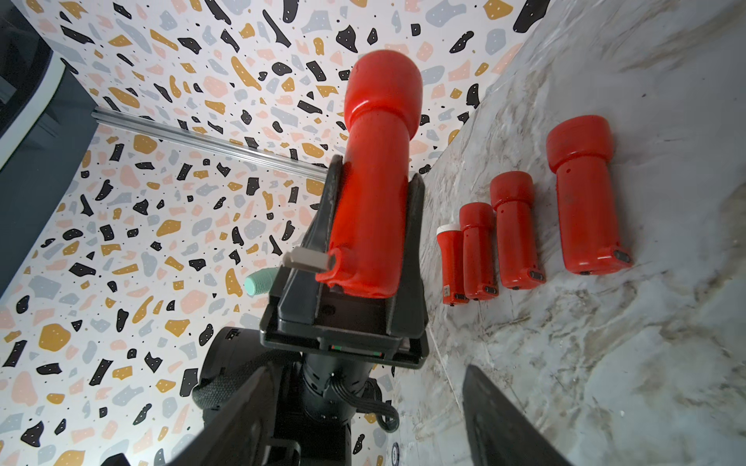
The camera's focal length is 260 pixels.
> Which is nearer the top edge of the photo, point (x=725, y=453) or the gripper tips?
The gripper tips.
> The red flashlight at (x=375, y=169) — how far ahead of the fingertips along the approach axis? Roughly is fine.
About 6 cm.
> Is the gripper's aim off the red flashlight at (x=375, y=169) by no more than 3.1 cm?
No.
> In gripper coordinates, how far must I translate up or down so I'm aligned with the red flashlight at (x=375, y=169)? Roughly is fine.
6 cm up.
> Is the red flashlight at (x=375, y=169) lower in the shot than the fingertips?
No.
